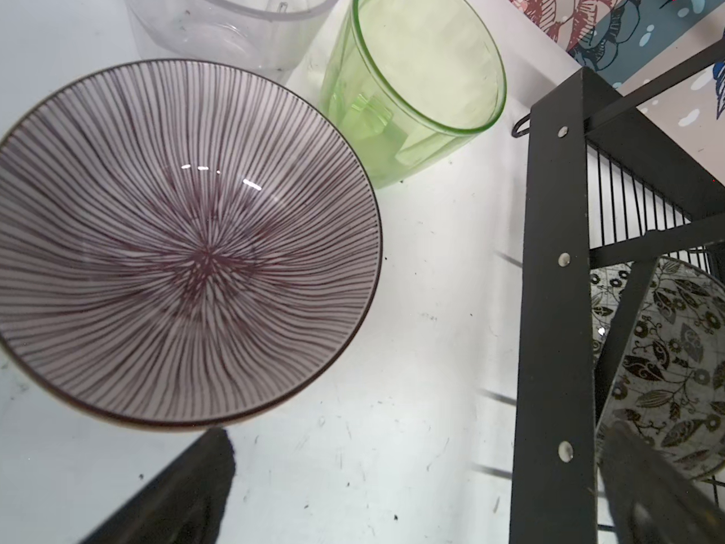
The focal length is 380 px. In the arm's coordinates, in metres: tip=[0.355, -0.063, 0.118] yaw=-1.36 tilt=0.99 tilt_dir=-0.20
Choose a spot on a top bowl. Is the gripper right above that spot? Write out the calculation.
Top bowl: pixel (175, 239)
Going straight down, the gripper lands at: (290, 426)
Offset right in the image ≈ -0.062 m
Offset up in the image ≈ 0.065 m
Image right, in the arm's axes = (cos(yaw), sin(yaw)) = (cos(-1.36), sin(-1.36)) = (0.209, -0.978)
Image up, in the arm's axes = (-sin(yaw), cos(yaw)) = (0.978, 0.209)
Move = offset right · image right + offset up · image up = -0.062 · (0.209, -0.978) + 0.065 · (0.978, 0.209) = (0.051, 0.074) m
New position = tip + move = (0.355, -0.063) + (0.051, 0.074) = (0.406, 0.011) m
Distance to move = √(0.051² + 0.074²) = 0.090 m
Lined up (within 0.02 m)? 0.090 ≥ 0.02, so no
